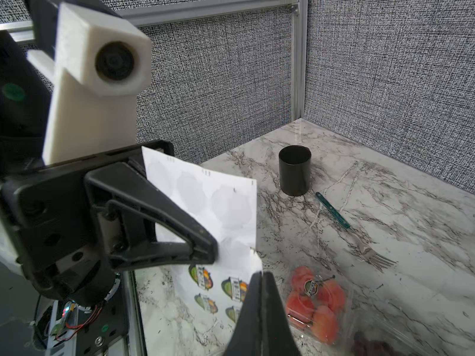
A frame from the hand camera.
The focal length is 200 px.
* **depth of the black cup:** 541 millimetres.
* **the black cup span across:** 75 millimetres.
